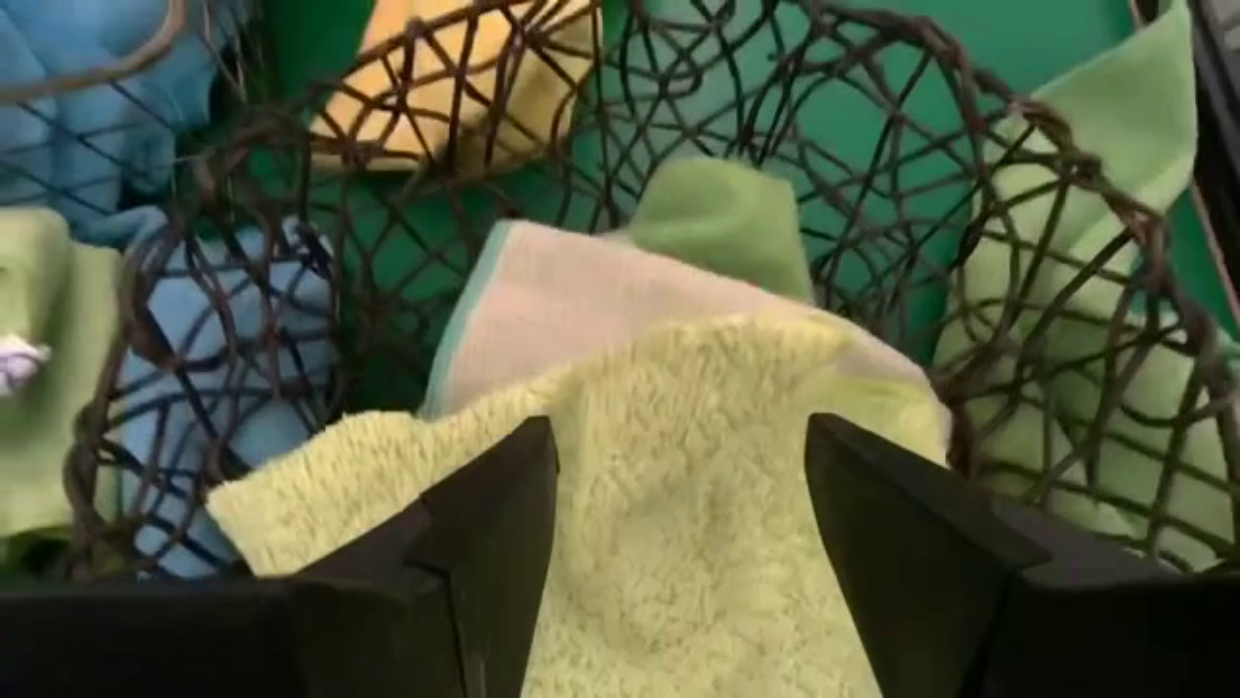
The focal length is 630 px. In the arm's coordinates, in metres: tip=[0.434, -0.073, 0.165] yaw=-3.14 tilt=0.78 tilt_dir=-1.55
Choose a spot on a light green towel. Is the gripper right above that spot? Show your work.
Light green towel: pixel (640, 446)
Where the gripper would land: (669, 492)
Offset right in the image ≈ -0.007 m
Offset up in the image ≈ 0.010 m
Image right, in the arm's axes = (cos(yaw), sin(yaw)) = (cos(-3.14), sin(-3.14)) = (-1.000, -0.002)
Image up, in the arm's axes = (-sin(yaw), cos(yaw)) = (0.002, -1.000)
Move = offset right * image right + offset up * image up = -0.007 * (-1.000, -0.002) + 0.010 * (0.002, -1.000) = (0.007, -0.010) m
New position = tip + move = (0.434, -0.073) + (0.007, -0.010) = (0.441, -0.083) m
Distance to move = sqrt(0.007^2 + (-0.010)^2) = 0.012 m
Lined up (within 0.02 m)? 0.012 < 0.02, so yes
